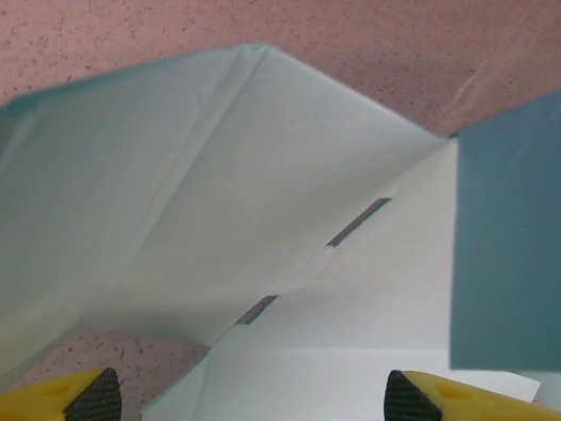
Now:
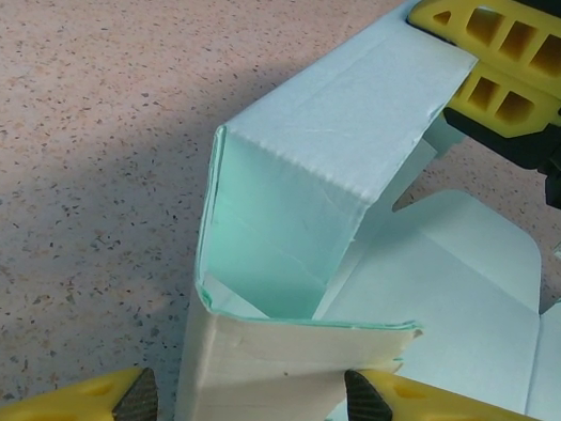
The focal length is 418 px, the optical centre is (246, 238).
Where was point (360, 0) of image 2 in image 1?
[495, 55]
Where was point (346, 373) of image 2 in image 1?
on the gripper
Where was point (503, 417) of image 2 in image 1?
on the gripper
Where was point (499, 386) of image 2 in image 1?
out of view
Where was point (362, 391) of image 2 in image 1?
on the gripper
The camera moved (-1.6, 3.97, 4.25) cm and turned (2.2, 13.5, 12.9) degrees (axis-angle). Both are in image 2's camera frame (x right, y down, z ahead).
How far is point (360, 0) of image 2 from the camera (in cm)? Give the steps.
Match in image 1: (495, 55)
Lens distortion: small
With the camera's turn undone = (495, 55) rotated by (-2.2, -13.5, -12.9) degrees = (335, 54)
Disparity in y = 54 − 0 = 54 px
Pixels from centre = 54 − 238 = -184 px
Depth = (focal length × move down − pixels from centre × move ahead) / disparity = (418 × 3.97 − (-184) × 4.25) / 54 = (1659.46 − (-782)) / 54 = 2441.46 / 54 = 45.2 cm
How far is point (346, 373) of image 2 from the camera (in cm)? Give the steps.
Match in image 1: it moves with the camera, so can't triangulate
Estimated depth ≈ 9.4 cm
